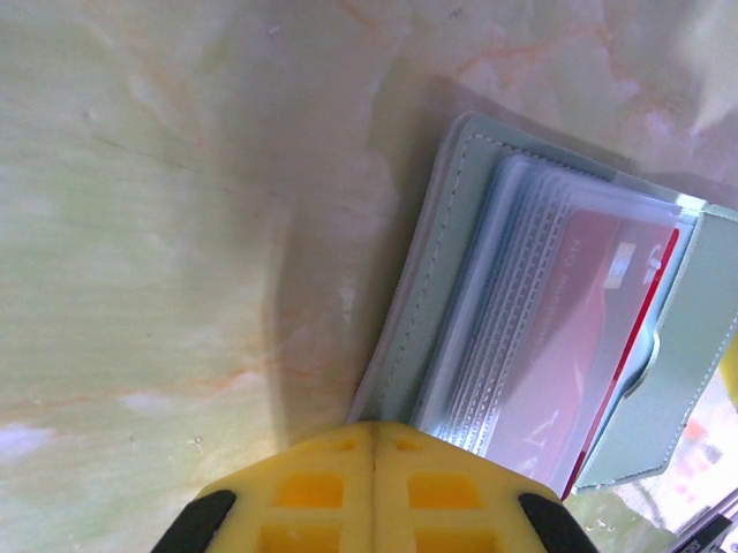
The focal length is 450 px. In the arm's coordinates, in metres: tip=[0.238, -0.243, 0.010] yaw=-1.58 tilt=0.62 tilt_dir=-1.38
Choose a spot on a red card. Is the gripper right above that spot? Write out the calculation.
Red card: at (588, 328)
Going straight down, the gripper lands at: (374, 417)
Offset right in the image ≈ 0.048 m
Offset up in the image ≈ 0.013 m
Image right, in the arm's axes = (cos(yaw), sin(yaw)) = (cos(-1.58), sin(-1.58)) = (-0.009, -1.000)
Image up, in the arm's axes = (-sin(yaw), cos(yaw)) = (1.000, -0.009)
Move = offset right × image right + offset up × image up = 0.048 × (-0.009, -1.000) + 0.013 × (1.000, -0.009) = (0.013, -0.048) m
Target = tip + move = (0.238, -0.243) + (0.013, -0.048) = (0.251, -0.291) m
Distance to move = √(0.013² + (-0.048)²) = 0.050 m
Lined up (within 0.02 m)? 0.050 ≥ 0.02, so no
